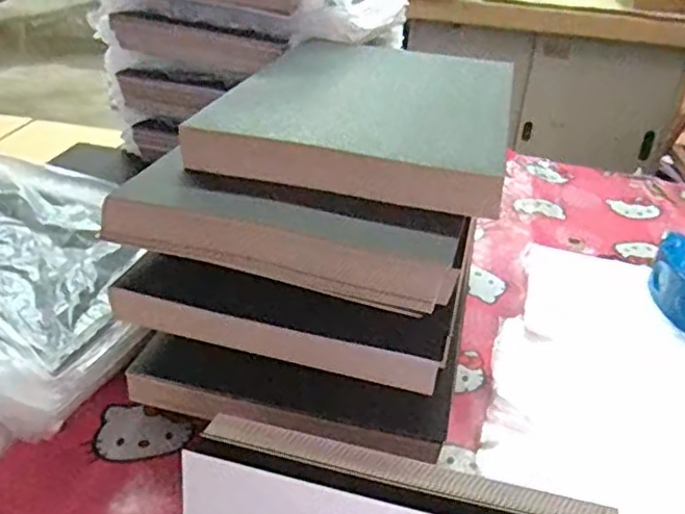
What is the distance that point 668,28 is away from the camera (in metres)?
1.808

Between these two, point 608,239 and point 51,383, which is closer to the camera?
point 51,383

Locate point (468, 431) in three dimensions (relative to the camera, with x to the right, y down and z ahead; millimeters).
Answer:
(113, 155, 590)

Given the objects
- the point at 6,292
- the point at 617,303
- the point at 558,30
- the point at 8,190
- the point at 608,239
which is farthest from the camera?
the point at 558,30

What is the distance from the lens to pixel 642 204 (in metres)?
1.018

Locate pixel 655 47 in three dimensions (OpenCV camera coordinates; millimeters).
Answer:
(888, -595, 1877)

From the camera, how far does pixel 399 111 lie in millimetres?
594

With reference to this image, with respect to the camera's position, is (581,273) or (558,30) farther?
(558,30)

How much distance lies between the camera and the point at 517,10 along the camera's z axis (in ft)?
6.205

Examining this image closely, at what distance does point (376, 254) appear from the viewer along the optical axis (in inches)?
18.52

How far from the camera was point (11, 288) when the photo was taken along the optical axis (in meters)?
0.581

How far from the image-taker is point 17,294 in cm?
57.0

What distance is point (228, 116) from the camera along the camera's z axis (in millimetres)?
550

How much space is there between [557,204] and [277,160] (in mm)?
609

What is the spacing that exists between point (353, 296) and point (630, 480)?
283 mm

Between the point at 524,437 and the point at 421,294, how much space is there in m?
0.207

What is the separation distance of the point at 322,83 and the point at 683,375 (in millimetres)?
467

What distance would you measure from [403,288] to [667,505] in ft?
0.921

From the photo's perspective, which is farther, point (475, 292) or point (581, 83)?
point (581, 83)

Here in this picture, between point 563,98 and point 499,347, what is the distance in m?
1.586

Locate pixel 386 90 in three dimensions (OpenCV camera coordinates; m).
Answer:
(0.043, -0.164, 0.649)

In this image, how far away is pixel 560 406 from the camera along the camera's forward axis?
611 mm

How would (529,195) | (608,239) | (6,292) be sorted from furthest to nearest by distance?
(529,195) → (608,239) → (6,292)
